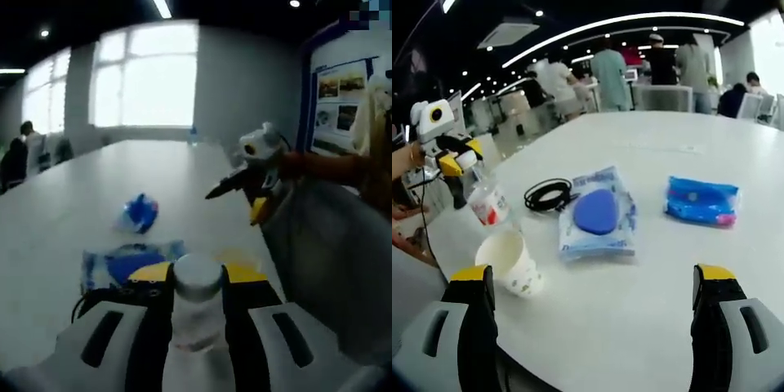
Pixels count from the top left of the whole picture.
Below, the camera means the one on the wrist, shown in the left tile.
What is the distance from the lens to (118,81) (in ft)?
6.697

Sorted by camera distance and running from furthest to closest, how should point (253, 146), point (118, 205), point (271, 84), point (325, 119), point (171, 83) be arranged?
1. point (171, 83)
2. point (271, 84)
3. point (325, 119)
4. point (118, 205)
5. point (253, 146)

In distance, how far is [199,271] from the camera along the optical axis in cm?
10.0

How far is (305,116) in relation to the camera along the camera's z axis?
1761mm

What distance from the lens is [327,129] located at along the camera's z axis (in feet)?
4.471

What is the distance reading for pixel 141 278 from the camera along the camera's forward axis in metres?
0.086

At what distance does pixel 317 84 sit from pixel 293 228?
216.5 centimetres

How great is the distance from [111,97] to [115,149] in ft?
4.738

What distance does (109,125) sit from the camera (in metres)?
2.344

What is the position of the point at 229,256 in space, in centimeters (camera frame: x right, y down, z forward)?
(5.0, 9.1, 24.6)

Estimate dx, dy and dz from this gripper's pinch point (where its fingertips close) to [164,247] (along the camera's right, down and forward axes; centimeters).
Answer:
(-6.2, 5.8, 21.9)

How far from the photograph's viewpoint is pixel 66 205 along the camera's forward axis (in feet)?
1.526

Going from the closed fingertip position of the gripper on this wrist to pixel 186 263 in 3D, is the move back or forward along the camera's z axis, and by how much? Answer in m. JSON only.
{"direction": "back", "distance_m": 0.018}

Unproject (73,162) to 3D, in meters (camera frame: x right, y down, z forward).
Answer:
(-0.891, -0.240, 1.006)

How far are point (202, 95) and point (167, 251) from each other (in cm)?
226.1

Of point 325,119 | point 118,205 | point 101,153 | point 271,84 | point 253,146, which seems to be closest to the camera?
point 253,146

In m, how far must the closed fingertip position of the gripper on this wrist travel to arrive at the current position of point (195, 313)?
0.162

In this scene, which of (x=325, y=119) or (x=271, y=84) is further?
(x=271, y=84)

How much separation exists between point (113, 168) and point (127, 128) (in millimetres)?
1791

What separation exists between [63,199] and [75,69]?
3.061 metres

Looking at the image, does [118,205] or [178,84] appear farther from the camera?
[178,84]

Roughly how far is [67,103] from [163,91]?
1.841m

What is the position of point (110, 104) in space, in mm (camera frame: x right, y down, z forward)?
(-1344, -1422, 2207)

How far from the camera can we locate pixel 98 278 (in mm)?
244

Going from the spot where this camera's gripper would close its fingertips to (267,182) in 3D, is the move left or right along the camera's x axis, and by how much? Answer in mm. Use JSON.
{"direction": "right", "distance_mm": 130}

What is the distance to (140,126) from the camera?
2.317 metres

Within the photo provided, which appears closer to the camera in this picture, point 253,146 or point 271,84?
point 253,146
